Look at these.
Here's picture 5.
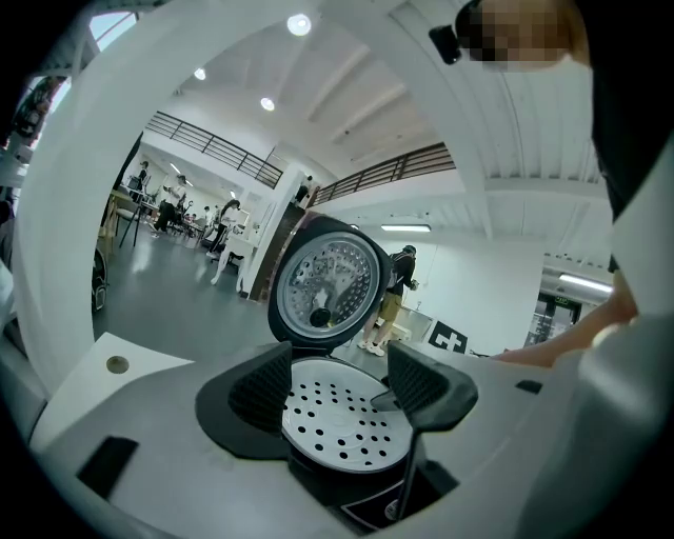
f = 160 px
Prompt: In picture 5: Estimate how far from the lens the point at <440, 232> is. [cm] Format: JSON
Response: {"result_cm": 300}

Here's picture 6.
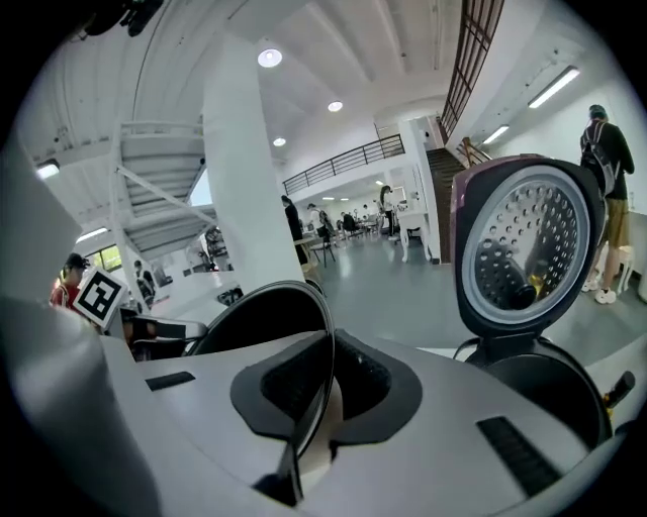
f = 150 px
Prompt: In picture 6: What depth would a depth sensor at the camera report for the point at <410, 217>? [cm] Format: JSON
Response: {"result_cm": 216}

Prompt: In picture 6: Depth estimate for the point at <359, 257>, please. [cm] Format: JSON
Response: {"result_cm": 325}

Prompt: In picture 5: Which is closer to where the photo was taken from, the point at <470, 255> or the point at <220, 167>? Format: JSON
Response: {"result": "point at <470, 255>"}

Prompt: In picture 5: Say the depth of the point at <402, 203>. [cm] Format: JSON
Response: {"result_cm": 265}

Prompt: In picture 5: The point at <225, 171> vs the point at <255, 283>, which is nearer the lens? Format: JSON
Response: {"result": "point at <255, 283>"}

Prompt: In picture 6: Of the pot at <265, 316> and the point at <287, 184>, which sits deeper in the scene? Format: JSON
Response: {"result": "point at <287, 184>"}

